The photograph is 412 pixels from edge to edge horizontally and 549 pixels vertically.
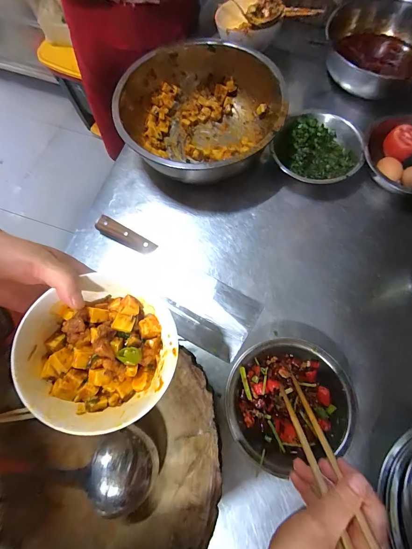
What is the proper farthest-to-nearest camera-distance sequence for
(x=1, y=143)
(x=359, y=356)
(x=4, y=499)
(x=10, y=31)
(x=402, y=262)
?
(x=1, y=143) → (x=10, y=31) → (x=402, y=262) → (x=359, y=356) → (x=4, y=499)

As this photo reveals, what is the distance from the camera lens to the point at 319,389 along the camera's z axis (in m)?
0.42

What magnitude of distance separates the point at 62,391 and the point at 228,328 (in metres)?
0.27

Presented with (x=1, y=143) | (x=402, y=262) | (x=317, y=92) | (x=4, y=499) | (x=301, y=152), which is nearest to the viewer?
(x=4, y=499)

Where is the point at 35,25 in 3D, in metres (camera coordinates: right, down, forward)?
(-0.812, -1.186, 1.351)

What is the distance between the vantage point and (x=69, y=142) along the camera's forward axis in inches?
64.91

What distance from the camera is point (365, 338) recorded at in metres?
0.46

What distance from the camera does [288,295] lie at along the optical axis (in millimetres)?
484

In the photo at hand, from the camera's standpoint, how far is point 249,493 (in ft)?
1.30

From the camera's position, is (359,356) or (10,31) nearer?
(359,356)

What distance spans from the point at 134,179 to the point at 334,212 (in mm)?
392

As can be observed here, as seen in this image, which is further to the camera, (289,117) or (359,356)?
(289,117)

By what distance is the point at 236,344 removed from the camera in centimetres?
45.7

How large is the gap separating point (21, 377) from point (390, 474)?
16.76 inches

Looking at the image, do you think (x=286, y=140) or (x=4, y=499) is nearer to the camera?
(x=4, y=499)

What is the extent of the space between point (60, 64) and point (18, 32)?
1.587 ft

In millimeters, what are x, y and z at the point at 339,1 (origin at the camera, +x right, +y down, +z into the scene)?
(293, -601, 624)

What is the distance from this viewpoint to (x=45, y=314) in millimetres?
275

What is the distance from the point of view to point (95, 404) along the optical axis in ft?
0.88

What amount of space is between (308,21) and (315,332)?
75.0cm

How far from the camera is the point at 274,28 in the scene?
21.11 inches

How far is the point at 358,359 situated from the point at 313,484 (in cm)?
22.3

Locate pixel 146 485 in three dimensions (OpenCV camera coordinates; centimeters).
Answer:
(-6.3, 22.3, 30.0)
